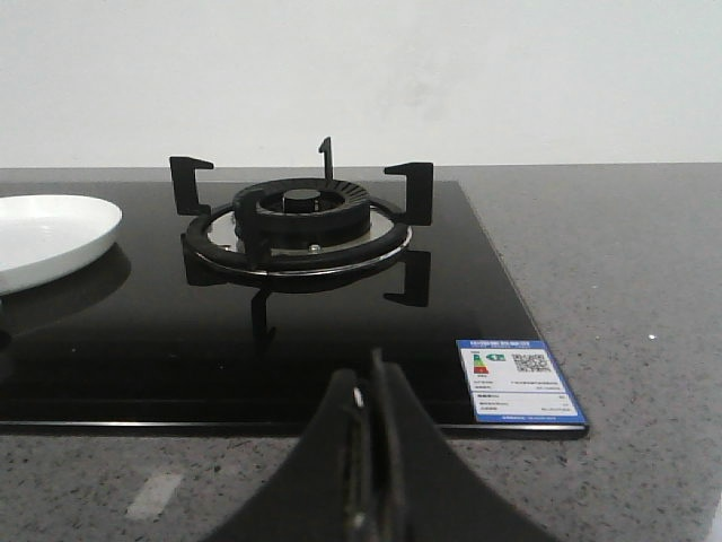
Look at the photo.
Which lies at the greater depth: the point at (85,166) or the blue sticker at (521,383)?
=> point at (85,166)
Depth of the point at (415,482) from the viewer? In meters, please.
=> 0.073
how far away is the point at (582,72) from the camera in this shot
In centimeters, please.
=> 66.3
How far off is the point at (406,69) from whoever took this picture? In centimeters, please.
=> 66.5
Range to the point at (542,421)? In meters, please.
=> 0.239
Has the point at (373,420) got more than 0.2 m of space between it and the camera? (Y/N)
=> N
